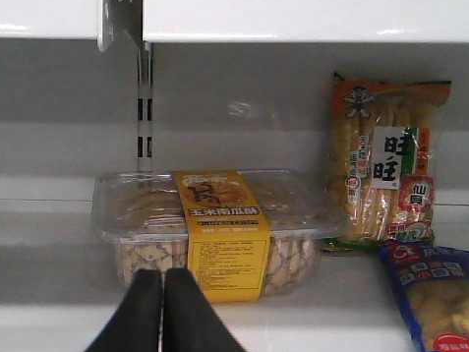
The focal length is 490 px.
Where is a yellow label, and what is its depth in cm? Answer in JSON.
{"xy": [228, 225], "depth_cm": 43.4}
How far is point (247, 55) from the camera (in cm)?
57.4
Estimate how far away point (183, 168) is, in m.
0.636
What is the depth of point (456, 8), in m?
0.205
